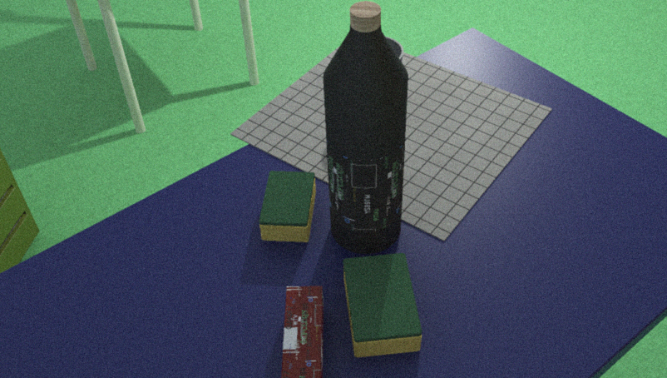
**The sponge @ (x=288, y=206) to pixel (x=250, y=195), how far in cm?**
8.6 centimetres

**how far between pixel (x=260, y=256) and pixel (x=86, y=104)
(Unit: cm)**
150.8 centimetres

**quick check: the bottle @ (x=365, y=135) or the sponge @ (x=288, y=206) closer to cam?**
The bottle

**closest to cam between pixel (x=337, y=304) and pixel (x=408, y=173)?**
Pixel (x=337, y=304)

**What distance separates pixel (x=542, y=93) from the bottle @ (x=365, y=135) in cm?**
45.7 centimetres

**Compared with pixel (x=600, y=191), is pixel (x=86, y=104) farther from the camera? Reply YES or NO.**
YES

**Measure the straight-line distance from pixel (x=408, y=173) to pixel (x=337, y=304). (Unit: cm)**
23.2 centimetres

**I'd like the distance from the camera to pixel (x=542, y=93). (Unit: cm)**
109.6 centimetres

